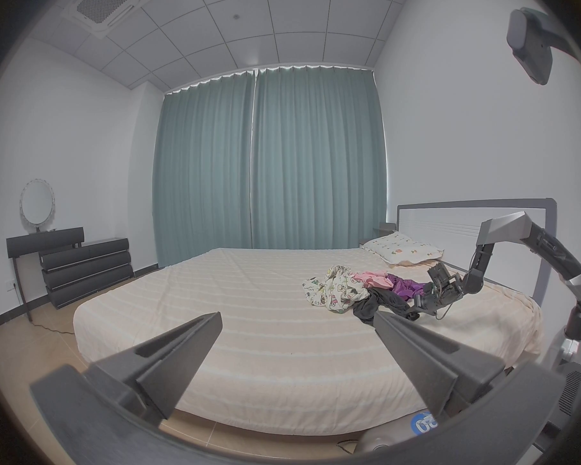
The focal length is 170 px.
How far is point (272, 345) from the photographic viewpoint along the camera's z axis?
1.339ft

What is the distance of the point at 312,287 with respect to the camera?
73.1 cm

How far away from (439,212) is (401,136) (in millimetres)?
968

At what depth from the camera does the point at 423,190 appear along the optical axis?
1.166 metres

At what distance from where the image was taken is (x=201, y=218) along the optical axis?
2112mm

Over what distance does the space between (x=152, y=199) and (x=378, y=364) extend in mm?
3074

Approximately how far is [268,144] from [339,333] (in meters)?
2.078

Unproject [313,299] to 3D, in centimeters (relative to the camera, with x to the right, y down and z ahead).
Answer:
(9.2, 26.7, 63.3)

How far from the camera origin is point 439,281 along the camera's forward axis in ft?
1.166

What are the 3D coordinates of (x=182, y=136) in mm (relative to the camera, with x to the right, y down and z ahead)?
(-1589, -1398, 1983)

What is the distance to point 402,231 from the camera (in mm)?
1472

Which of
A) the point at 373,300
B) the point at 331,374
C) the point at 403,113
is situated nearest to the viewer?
the point at 331,374

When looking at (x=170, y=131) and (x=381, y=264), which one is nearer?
(x=381, y=264)

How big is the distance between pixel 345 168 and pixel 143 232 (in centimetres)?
294.8

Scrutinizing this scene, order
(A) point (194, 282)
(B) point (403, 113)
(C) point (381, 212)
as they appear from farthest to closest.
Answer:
(C) point (381, 212) → (B) point (403, 113) → (A) point (194, 282)

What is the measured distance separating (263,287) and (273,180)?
1487 mm

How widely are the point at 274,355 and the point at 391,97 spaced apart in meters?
2.508

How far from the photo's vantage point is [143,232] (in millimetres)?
1988

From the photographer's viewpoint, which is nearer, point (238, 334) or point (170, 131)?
point (238, 334)

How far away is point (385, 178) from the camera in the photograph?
6.109 ft

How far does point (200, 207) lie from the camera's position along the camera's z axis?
6.866 feet

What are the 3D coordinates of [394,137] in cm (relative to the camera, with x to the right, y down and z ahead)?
(118.4, -109.6, 153.7)

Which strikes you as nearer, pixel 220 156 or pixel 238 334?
pixel 238 334
